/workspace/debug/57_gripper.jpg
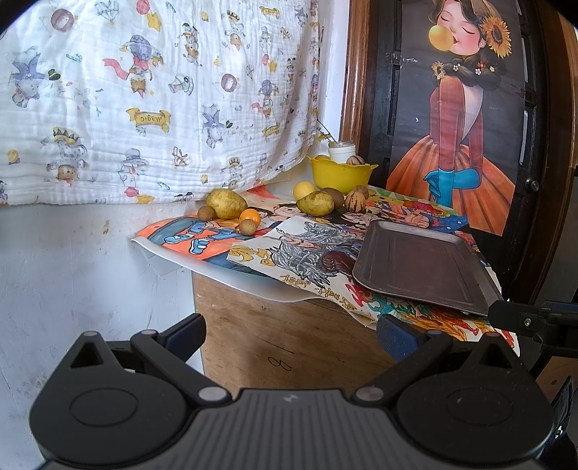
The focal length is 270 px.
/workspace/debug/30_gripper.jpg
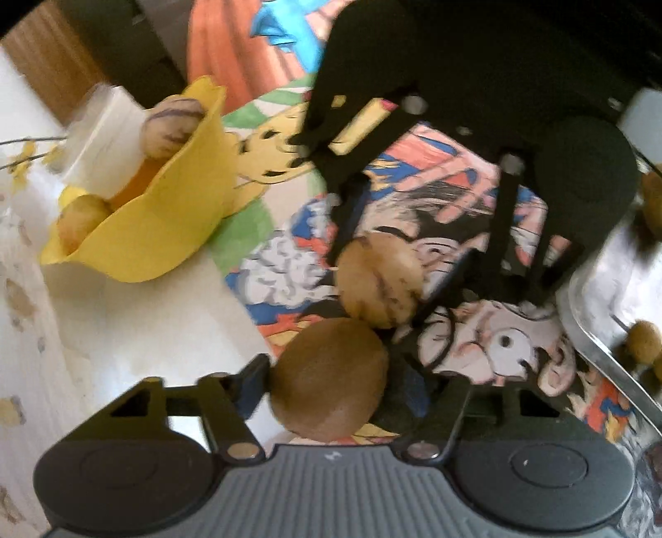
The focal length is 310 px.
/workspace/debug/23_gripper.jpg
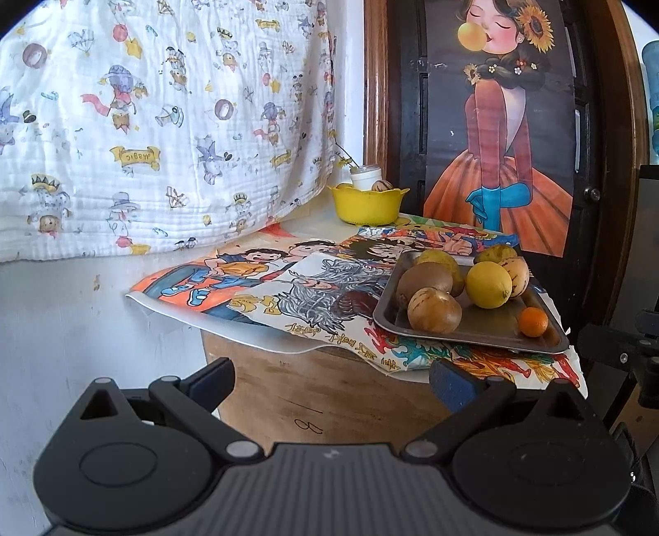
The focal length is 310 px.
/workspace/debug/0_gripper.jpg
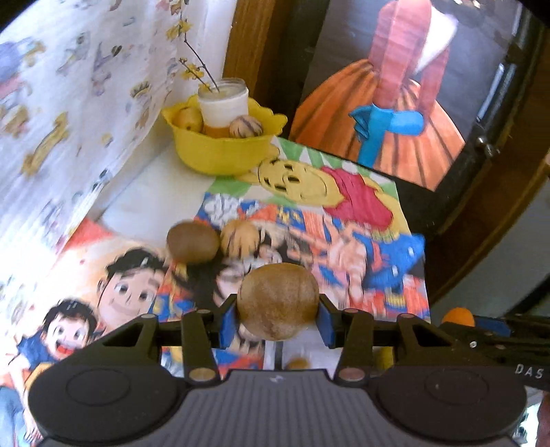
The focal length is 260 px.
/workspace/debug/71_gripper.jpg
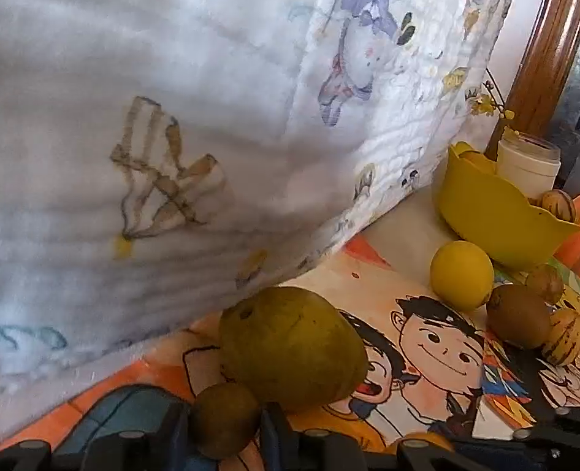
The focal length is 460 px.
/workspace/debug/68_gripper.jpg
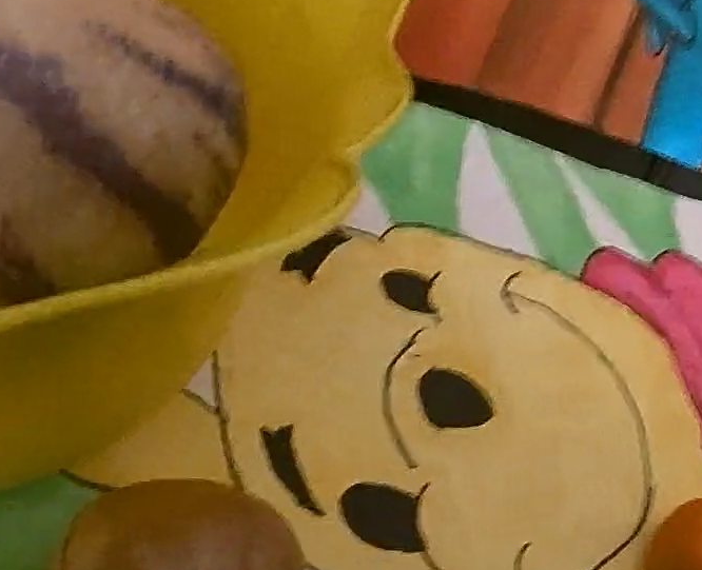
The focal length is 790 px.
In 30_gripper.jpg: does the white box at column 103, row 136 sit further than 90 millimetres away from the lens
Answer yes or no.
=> yes
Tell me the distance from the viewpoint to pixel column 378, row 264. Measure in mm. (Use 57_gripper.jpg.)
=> 356
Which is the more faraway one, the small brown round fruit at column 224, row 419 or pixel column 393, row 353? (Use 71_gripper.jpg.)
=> pixel column 393, row 353
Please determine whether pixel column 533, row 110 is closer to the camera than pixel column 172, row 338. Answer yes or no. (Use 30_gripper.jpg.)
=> yes
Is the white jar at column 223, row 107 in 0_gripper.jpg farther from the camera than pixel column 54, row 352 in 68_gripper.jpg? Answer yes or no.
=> yes
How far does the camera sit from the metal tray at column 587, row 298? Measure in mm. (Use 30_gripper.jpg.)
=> 141
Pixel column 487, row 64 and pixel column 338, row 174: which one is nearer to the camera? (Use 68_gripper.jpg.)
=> pixel column 338, row 174
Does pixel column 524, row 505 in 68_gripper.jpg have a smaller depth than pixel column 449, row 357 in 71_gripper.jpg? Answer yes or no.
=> yes
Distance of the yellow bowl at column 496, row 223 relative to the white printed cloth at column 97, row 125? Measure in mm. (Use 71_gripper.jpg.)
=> 497
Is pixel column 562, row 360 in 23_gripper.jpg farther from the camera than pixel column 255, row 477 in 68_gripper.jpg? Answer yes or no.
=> yes
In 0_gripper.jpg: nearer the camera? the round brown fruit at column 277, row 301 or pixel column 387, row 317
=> round brown fruit at column 277, row 301
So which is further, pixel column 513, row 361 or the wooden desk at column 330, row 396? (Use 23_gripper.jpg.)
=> wooden desk at column 330, row 396
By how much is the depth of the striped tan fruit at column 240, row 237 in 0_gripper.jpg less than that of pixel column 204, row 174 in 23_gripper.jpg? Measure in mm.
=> 90
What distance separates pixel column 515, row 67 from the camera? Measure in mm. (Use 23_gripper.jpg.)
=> 752
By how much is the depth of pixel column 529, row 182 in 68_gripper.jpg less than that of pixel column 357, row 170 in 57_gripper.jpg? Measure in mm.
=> 406
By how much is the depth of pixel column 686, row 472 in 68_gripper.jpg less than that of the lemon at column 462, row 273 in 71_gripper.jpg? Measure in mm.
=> 123
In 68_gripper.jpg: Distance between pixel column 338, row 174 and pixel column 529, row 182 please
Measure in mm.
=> 194
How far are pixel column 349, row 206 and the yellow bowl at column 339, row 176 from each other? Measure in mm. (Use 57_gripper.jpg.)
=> 167
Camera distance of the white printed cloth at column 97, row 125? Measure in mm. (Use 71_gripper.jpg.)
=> 69
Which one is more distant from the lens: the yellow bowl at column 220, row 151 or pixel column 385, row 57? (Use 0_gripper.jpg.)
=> pixel column 385, row 57
